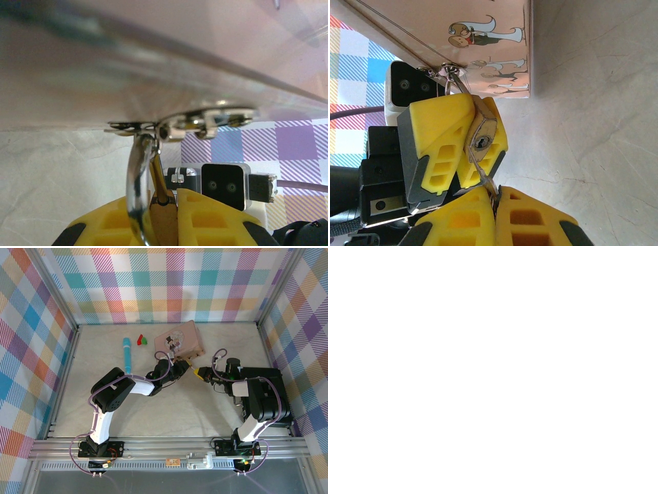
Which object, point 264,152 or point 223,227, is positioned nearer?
point 223,227

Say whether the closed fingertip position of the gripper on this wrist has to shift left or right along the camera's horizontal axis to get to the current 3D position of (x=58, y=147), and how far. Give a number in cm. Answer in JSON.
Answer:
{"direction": "left", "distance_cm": 8.2}

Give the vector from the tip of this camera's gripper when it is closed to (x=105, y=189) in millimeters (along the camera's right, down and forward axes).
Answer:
(-60, 35, 121)

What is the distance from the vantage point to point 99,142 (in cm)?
21.1

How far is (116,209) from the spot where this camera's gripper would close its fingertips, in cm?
2.8

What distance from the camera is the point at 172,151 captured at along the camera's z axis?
471 millimetres

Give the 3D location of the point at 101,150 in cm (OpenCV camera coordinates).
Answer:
(-6.3, 2.9, 21.3)

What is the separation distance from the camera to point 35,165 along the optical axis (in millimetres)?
139

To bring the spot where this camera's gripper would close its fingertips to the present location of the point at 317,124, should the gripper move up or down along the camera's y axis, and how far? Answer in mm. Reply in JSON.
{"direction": "up", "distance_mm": 34}

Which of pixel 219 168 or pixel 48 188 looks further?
pixel 219 168

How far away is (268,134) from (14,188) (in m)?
0.575

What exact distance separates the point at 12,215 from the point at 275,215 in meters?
0.580

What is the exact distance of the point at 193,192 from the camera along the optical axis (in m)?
0.085

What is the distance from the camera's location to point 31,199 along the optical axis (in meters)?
0.134

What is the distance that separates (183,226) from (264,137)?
22.14 inches

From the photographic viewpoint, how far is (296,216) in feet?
1.636

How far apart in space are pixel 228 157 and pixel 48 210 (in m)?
0.510

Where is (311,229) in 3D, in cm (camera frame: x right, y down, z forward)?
(15.4, 10.8, 20.5)

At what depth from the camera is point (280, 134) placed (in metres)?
0.541

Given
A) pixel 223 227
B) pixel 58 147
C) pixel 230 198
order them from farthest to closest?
1. pixel 230 198
2. pixel 58 147
3. pixel 223 227

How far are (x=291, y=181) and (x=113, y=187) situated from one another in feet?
1.610

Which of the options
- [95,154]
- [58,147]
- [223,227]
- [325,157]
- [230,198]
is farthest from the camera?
[325,157]

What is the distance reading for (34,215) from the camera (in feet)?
0.443

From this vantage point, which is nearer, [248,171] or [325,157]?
[248,171]

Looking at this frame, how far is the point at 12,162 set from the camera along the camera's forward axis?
0.125 metres

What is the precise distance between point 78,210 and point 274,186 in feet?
0.600

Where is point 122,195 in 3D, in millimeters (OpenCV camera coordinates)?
(-47, 88, 247)
